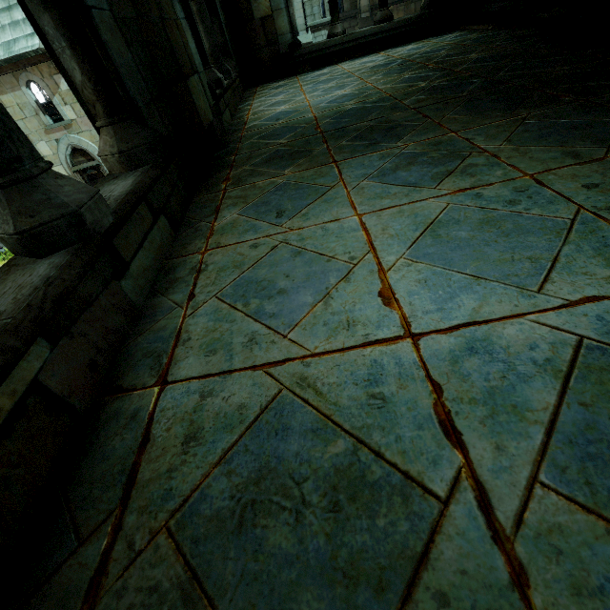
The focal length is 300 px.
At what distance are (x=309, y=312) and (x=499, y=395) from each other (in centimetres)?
65

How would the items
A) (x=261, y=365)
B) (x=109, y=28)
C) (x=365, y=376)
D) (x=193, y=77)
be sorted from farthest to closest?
(x=193, y=77), (x=109, y=28), (x=261, y=365), (x=365, y=376)

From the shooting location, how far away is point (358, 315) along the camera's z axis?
110 cm

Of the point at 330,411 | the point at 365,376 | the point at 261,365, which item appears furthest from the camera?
the point at 261,365

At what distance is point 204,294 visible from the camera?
1.40m

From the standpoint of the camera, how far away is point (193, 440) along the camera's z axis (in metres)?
0.89

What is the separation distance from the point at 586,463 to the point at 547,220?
1.00 meters

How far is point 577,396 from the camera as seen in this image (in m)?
0.75

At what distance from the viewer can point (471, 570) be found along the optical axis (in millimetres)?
572

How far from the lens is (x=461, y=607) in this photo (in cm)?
54

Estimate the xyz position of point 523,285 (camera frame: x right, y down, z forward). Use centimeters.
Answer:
(74, -7, 104)

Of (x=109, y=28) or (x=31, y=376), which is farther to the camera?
(x=109, y=28)

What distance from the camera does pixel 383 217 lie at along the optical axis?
5.09ft

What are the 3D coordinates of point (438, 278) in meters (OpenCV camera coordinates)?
(0.50, -0.10, 1.15)

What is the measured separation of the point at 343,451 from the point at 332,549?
0.66 ft

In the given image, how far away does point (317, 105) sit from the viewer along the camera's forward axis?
152 inches

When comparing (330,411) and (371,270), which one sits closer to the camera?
(330,411)

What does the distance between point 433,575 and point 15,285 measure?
1411 mm

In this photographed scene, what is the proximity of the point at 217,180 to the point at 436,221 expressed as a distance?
1.87m

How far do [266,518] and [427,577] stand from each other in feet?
1.13

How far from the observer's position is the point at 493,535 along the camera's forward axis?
1.97 ft

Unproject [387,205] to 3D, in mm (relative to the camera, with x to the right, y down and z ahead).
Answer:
(442, -534, 1636)

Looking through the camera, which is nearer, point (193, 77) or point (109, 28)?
point (109, 28)
